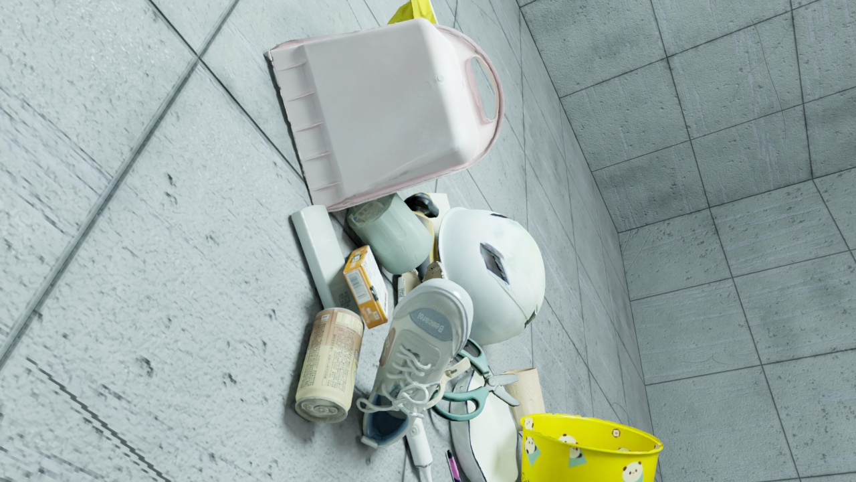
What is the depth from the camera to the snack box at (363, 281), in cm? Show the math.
Opposite edges: (353, 251), (383, 323)
Real size across the view ≈ 9.8 cm
Size in the image = √((383 − 353)² + (323 − 251)²) = 78 px
Focal length ≈ 610 px
Distance = focal length × real size ÷ size in the image = 610 × 9.8 ÷ 78 = 76.6 cm
